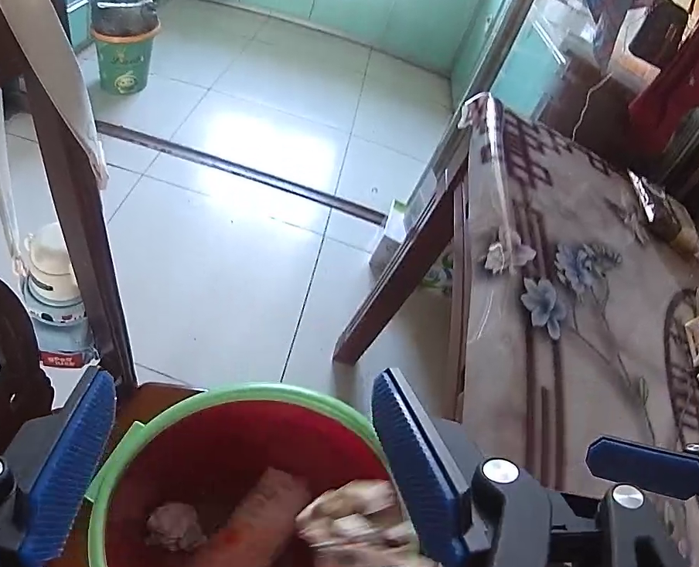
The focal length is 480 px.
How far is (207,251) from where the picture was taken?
4.123ft

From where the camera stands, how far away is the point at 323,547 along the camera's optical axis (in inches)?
9.50

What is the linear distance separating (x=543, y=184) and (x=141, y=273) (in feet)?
3.205

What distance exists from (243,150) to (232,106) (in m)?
0.271

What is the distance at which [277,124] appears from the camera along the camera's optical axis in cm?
170.7

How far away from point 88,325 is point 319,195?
3.760ft

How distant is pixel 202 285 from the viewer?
1.187 metres

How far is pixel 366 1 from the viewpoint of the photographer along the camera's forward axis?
2.239 meters

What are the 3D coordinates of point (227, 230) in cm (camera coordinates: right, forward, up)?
(-34.6, 132.2, 15.2)

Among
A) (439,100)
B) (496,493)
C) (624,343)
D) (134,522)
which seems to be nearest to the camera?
(496,493)

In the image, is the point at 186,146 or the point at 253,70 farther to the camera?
the point at 253,70

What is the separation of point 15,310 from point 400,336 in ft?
3.597

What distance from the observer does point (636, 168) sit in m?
1.171

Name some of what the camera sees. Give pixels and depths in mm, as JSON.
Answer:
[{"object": "crushed pink-and-white paper carton", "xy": [244, 541], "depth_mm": 393}, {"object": "pale cloth strap", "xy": [43, 47], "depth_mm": 229}, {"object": "small grey scrap", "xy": [175, 526], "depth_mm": 393}]

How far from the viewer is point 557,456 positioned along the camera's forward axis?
0.331 meters

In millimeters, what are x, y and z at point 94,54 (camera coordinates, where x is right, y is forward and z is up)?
(-1033, 1619, 975)

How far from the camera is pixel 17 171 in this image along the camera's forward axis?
117.8 cm

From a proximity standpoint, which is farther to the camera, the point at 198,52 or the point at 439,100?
the point at 439,100
